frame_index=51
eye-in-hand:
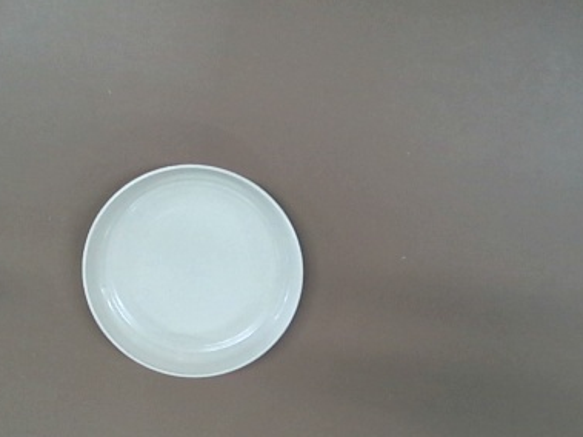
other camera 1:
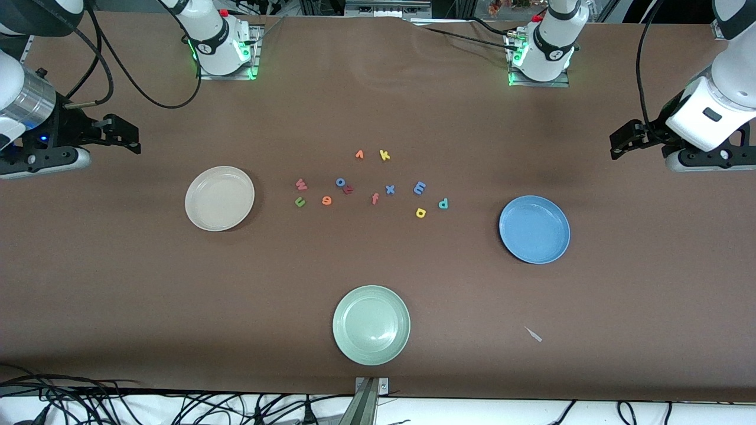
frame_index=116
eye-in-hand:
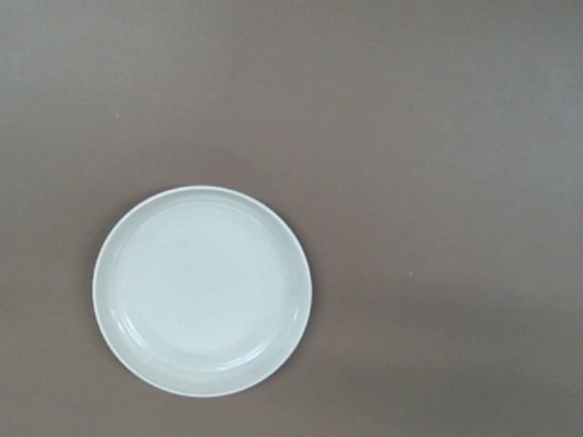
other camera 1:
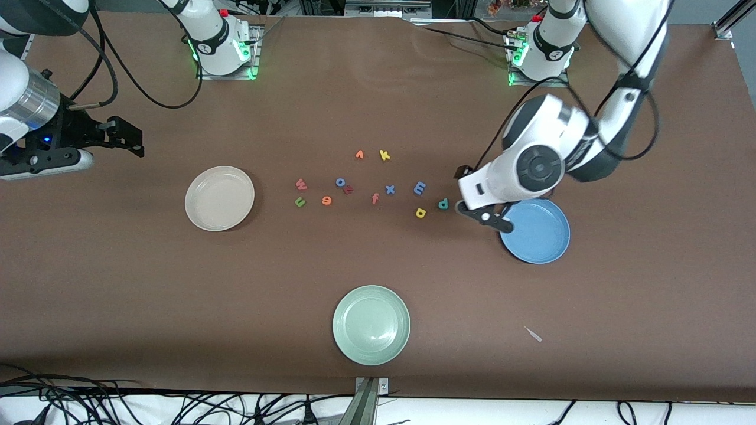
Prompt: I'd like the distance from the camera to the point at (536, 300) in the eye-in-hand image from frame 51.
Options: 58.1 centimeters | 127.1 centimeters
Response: 58.1 centimeters

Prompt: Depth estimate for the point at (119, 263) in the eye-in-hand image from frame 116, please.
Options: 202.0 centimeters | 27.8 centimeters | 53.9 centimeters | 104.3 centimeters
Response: 53.9 centimeters

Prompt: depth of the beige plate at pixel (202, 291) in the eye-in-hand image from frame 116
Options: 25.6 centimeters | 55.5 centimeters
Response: 55.5 centimeters

